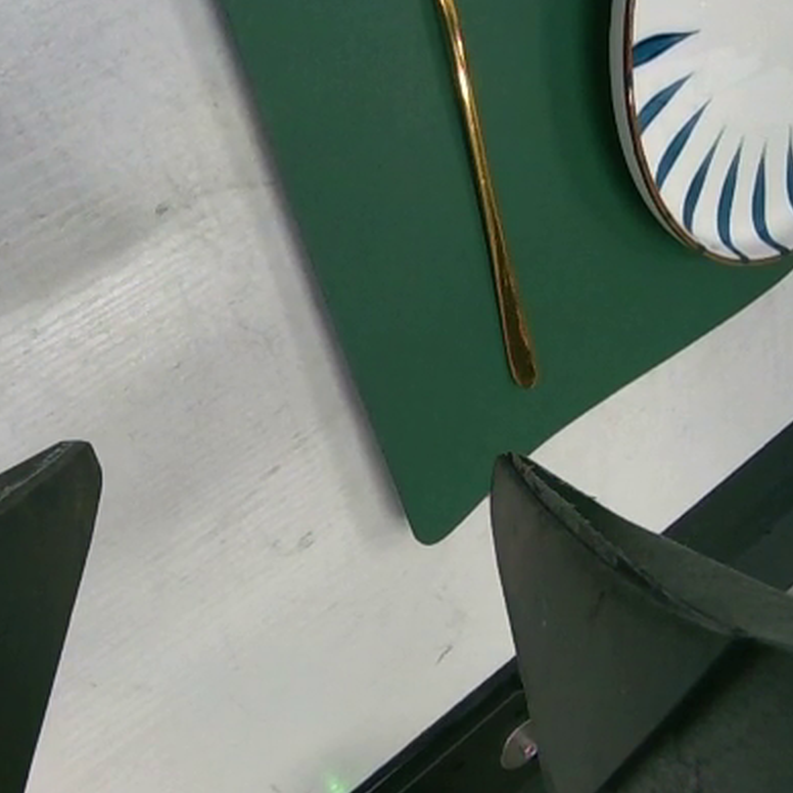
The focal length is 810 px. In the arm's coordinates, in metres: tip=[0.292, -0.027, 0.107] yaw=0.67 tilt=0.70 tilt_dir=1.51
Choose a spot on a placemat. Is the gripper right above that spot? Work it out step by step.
Placemat: at (334, 25)
Where the gripper would land: (140, 325)
Offset right in the image ≈ 0.060 m
Offset up in the image ≈ 0.079 m
Image right, in the arm's axes = (cos(yaw), sin(yaw)) = (cos(0.67), sin(0.67)) = (0.784, 0.621)
Image up, in the arm's axes = (-sin(yaw), cos(yaw)) = (-0.621, 0.784)
Move = offset right × image right + offset up × image up = 0.060 × (0.784, 0.621) + 0.079 × (-0.621, 0.784) = (-0.002, 0.099) m
New position = tip + move = (0.292, -0.027) + (-0.002, 0.099) = (0.290, 0.072) m
Distance to move = √((-0.002)² + 0.099²) = 0.099 m
Lined up (within 0.02 m)? 0.099 ≥ 0.02, so no
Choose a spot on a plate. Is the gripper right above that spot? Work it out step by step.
Plate: at (787, 5)
Where the gripper would land: (140, 325)
Offset right in the image ≈ 0.255 m
Offset up in the image ≈ 0.089 m
Image right, in the arm's axes = (cos(yaw), sin(yaw)) = (cos(0.67), sin(0.67)) = (0.784, 0.621)
Image up, in the arm's axes = (-sin(yaw), cos(yaw)) = (-0.621, 0.784)
Move = offset right × image right + offset up × image up = 0.255 × (0.784, 0.621) + 0.089 × (-0.621, 0.784) = (0.145, 0.228) m
New position = tip + move = (0.292, -0.027) + (0.145, 0.228) = (0.437, 0.201) m
Distance to move = √(0.145² + 0.228²) = 0.270 m
Lined up (within 0.02 m)? 0.270 ≥ 0.02, so no
